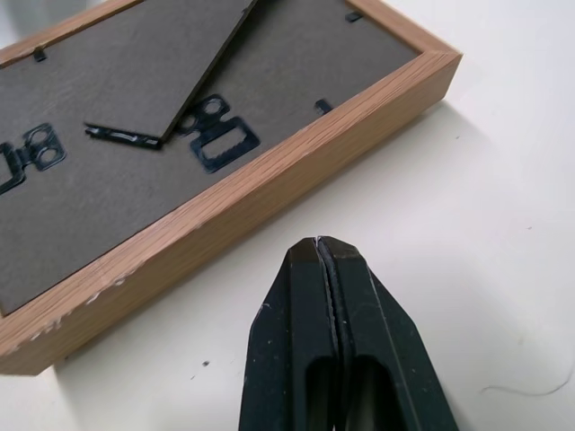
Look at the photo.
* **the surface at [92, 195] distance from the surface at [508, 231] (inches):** 5.3
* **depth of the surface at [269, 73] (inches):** 5.1
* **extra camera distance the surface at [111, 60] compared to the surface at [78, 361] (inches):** 1.2
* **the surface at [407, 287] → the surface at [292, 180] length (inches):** 1.9
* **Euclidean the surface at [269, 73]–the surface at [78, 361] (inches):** 4.6
